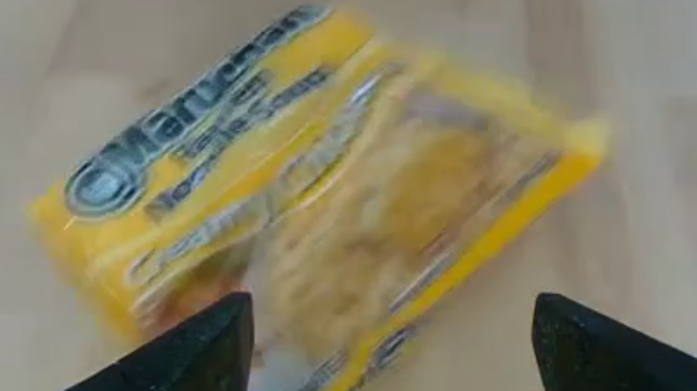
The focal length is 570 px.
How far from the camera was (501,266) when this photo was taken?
0.182 m

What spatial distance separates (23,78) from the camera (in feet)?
0.719

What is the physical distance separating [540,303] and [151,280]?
9.1 centimetres

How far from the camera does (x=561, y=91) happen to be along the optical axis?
0.216m

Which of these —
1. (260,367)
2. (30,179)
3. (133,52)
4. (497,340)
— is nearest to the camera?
(260,367)

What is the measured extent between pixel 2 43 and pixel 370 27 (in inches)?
5.82

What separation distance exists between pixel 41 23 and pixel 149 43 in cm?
4.8

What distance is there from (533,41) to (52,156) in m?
0.186

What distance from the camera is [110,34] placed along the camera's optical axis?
0.230m

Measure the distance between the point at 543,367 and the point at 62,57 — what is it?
210 millimetres

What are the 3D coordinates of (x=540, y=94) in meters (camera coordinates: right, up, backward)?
(0.071, 0.037, -0.215)

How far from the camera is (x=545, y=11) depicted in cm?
23.5

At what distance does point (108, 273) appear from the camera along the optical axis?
140mm

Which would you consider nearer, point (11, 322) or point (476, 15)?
point (11, 322)

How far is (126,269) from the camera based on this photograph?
0.141 meters

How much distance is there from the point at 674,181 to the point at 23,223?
8.72 inches

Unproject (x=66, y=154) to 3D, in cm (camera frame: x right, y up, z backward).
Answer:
(-10.1, 1.4, -20.2)

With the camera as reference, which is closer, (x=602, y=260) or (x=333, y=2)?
(x=602, y=260)

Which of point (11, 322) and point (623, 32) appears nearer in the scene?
point (11, 322)

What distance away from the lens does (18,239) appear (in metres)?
0.186

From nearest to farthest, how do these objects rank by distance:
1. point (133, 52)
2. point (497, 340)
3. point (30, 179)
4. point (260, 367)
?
point (260, 367), point (497, 340), point (30, 179), point (133, 52)

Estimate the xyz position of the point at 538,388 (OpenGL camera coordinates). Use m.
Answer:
(0.055, -0.056, -0.164)

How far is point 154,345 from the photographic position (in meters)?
0.080
